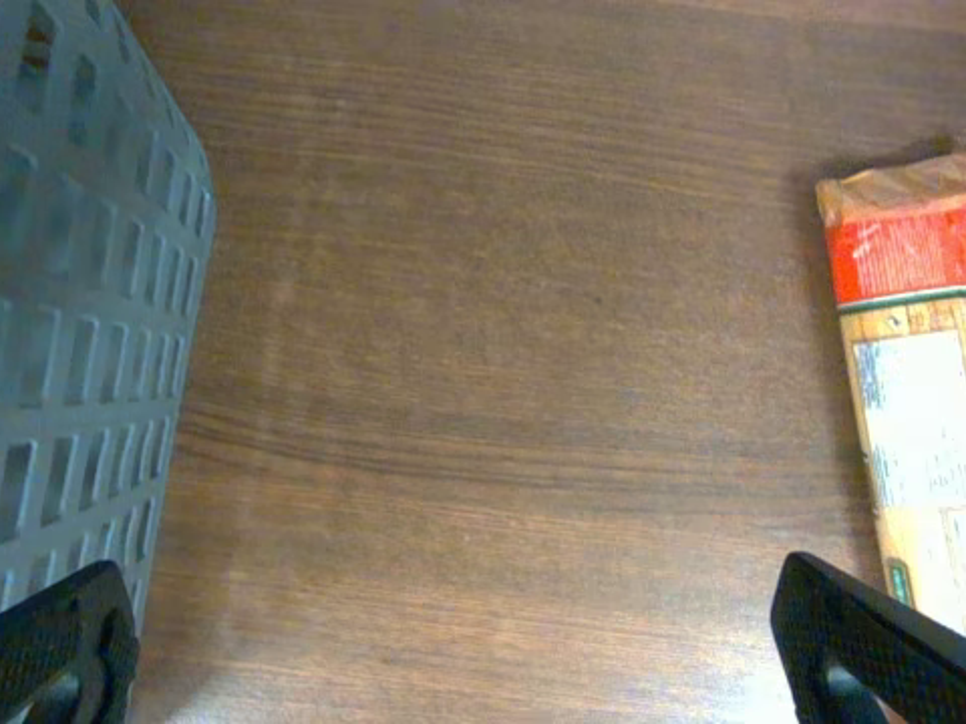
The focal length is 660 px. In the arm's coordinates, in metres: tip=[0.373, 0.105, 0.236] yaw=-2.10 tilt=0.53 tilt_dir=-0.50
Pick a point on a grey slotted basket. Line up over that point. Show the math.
Grey slotted basket: pixel (15, 190)
Where the gripper would land: (462, 463)
Offset right in the image ≈ -0.122 m
Offset up in the image ≈ 0.085 m
Image right, in the arm's axes = (cos(yaw), sin(yaw)) = (cos(-2.10), sin(-2.10)) = (-0.505, -0.863)
Image up, in the arm's axes = (-sin(yaw), cos(yaw)) = (0.863, -0.505)
Move = offset right * image right + offset up * image up = -0.122 * (-0.505, -0.863) + 0.085 * (0.863, -0.505) = (0.135, 0.062) m
New position = tip + move = (0.373, 0.105) + (0.135, 0.062) = (0.508, 0.167) m
Distance to move = sqrt(0.135^2 + 0.062^2) = 0.149 m
Already lined up (within 0.02 m)? 0.149 >= 0.02, so no
